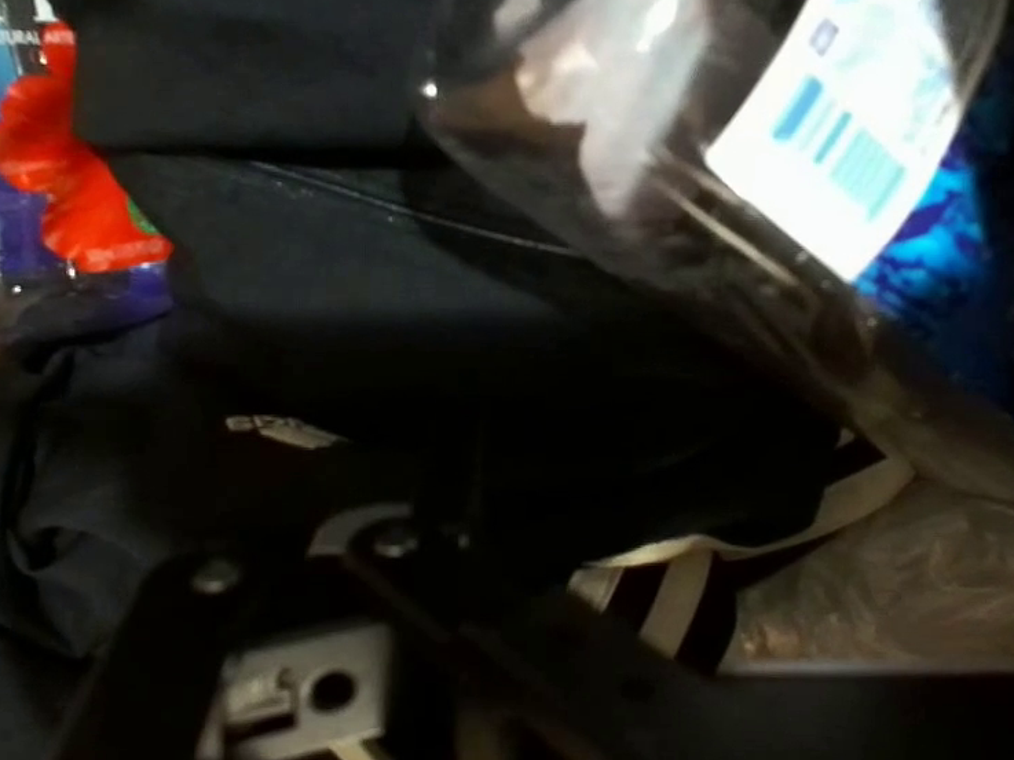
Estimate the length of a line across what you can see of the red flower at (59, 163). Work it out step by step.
True size ≈ 5.0 cm
Edges: (19, 77), (108, 270)
Apparent size = sqrt((108 - 19)^2 + (270 - 77)^2) = 213 px
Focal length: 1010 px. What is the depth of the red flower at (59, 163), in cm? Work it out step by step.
Distance = focal length * true size / apparent size = 1010 * 5.0 / 213 = 23.7 cm
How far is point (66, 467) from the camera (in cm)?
22.7
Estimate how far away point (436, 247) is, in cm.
21.2
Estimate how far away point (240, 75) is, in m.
0.19
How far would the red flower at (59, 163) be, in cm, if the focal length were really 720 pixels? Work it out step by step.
Distance = focal length * true size / apparent size = 720 * 5.0 / 213 = 16.9 cm
